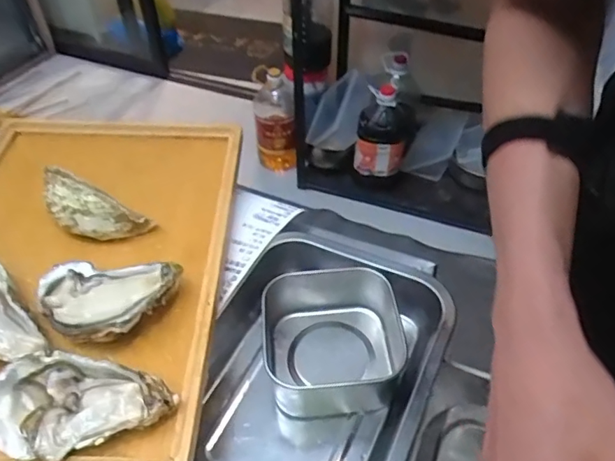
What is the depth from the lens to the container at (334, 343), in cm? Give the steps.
Opposite edges: (334, 269), (334, 415)
True size parallel to the image plane ≈ 12.0 cm
Size in pixels = 415 - 269 = 146 px
Focal length ≈ 520 px
Depth = focal length × true size / size in pixels = 520 × 12.0 / 146 = 42.7 cm
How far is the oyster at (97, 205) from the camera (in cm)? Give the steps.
Opposite edges: (44, 168), (151, 228)
True size parallel to the image plane ≈ 10.8 cm
Size in pixels = √((151 - 44)² + (228 - 168)²) = 123 px
Depth = focal length × true size / size in pixels = 520 × 10.8 / 123 = 45.7 cm
